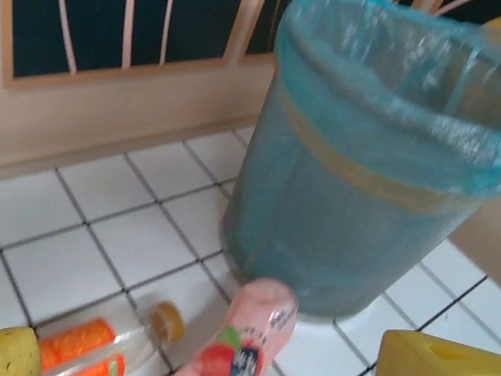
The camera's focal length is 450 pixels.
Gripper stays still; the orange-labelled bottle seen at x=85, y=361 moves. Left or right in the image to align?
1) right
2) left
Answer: 1
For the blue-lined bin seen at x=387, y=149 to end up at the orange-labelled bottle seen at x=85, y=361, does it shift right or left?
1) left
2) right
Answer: 1
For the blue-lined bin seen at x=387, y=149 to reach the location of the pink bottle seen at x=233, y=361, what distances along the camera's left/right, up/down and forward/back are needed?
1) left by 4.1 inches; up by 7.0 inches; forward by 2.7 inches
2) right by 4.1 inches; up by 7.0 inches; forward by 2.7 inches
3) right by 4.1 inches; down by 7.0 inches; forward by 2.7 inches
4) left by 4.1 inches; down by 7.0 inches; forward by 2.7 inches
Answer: 4
